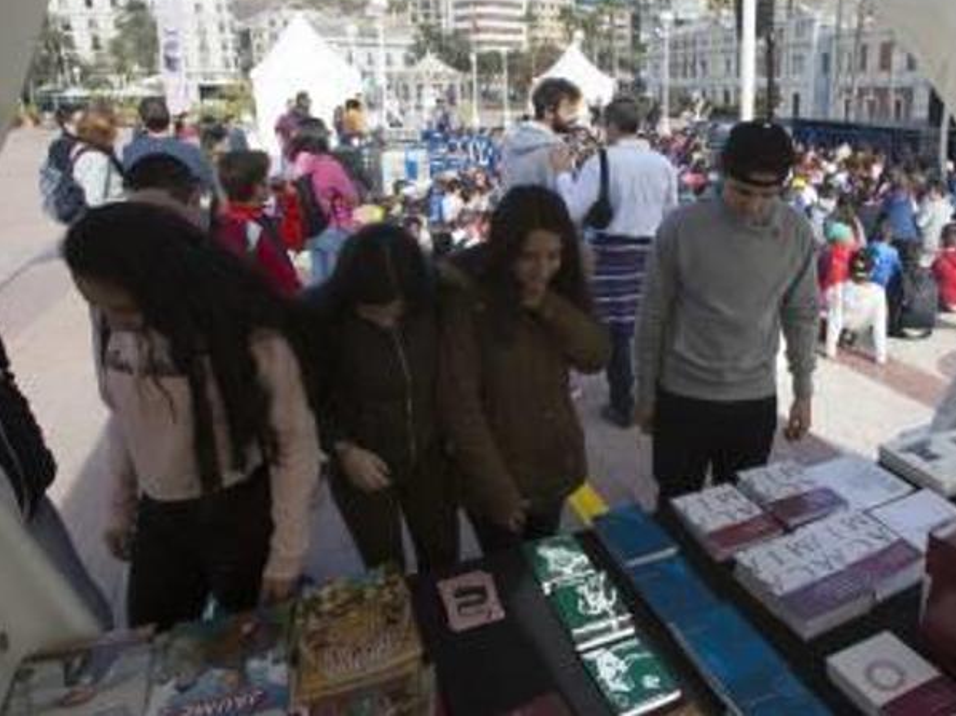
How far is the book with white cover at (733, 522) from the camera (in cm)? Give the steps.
Edge pixels: (670, 501), (782, 532)
Real span ≈ 27.4 cm
Span in the image = √((782 − 670)² + (532 − 501)²) = 116 px
Focal length ≈ 830 px
Distance = focal length × real span ÷ span in the image = 830 × 27.4 ÷ 116 = 196.1 cm
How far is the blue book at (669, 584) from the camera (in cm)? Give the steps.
Edge pixels: (629, 574), (720, 603)
Real span ≈ 20.1 cm
Span in the image = √((720 − 629)² + (603 − 574)²) = 96 px
Distance = focal length × real span ÷ span in the image = 830 × 20.1 ÷ 96 = 173.8 cm
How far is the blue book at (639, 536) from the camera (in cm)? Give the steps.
Edge pixels: (612, 508), (650, 563)
Real span ≈ 15.3 cm
Span in the image = √((650 − 612)² + (563 − 508)²) = 67 px
Distance = focal length × real span ÷ span in the image = 830 × 15.3 ÷ 67 = 189.5 cm
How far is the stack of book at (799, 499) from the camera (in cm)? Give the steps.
Edge pixels: (739, 476), (847, 507)
Real span ≈ 28.4 cm
Span in the image = √((847 − 739)² + (507 − 476)²) = 112 px
Distance = focal length × real span ÷ span in the image = 830 × 28.4 ÷ 112 = 210.5 cm
